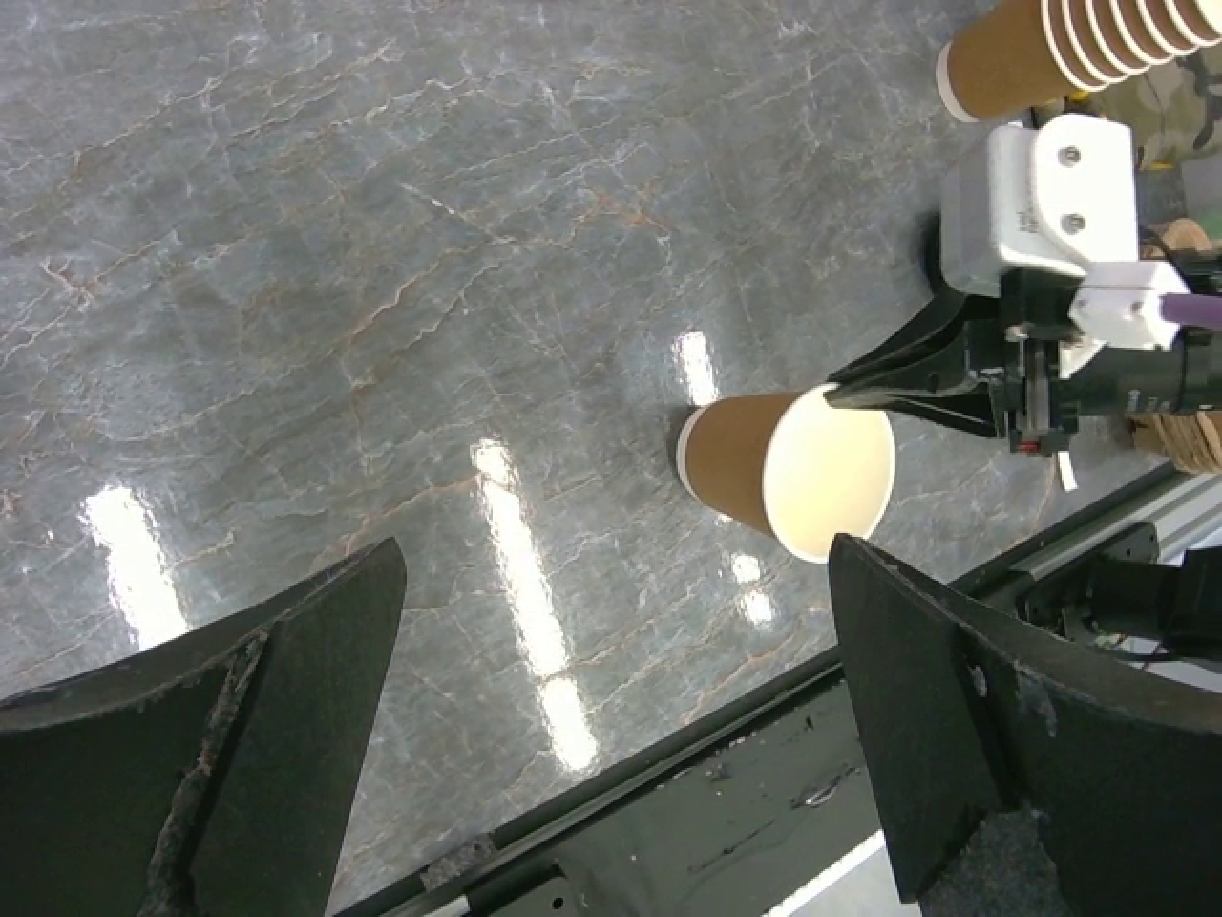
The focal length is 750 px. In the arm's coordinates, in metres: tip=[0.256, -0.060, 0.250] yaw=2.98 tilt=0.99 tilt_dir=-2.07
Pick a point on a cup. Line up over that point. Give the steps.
Cup: at (795, 467)
Where the gripper would land: (395, 513)
Gap right in the image ≈ 0.202 m
Gap up in the image ≈ 0.024 m
Image right, in the arm's axes = (cos(yaw), sin(yaw)) = (cos(2.98), sin(2.98)) = (-0.987, 0.161)
Image up, in the arm's axes = (-sin(yaw), cos(yaw)) = (-0.161, -0.987)
Move = gap right × image right + gap up × image up = 0.202 × (-0.987, 0.161) + 0.024 × (-0.161, -0.987) = (-0.203, 0.009) m
Goal = tip + move = (0.256, -0.060) + (-0.203, 0.009) = (0.053, -0.051) m
Length of the move = √((-0.203)² + 0.009²) = 0.203 m
Lined up before the move (within 0.02 m)? 0.203 ≥ 0.02, so no
